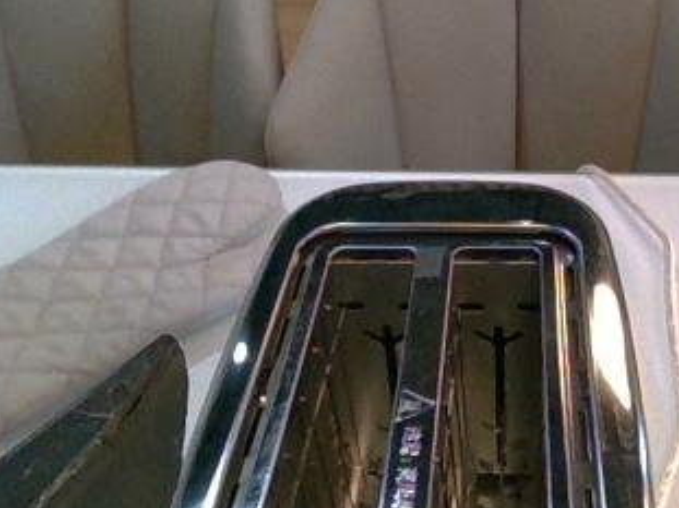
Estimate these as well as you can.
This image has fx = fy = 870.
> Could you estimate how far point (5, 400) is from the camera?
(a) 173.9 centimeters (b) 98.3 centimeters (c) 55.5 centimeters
(c) 55.5 centimeters
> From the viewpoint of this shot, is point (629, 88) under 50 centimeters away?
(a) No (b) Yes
(a) No
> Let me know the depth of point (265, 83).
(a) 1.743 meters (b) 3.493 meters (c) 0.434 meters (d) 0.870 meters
(d) 0.870 meters
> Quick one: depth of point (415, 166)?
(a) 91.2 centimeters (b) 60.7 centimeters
(a) 91.2 centimeters
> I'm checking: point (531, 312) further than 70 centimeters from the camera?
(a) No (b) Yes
(a) No
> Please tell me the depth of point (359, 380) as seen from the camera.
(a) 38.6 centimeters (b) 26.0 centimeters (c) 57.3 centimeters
(a) 38.6 centimeters
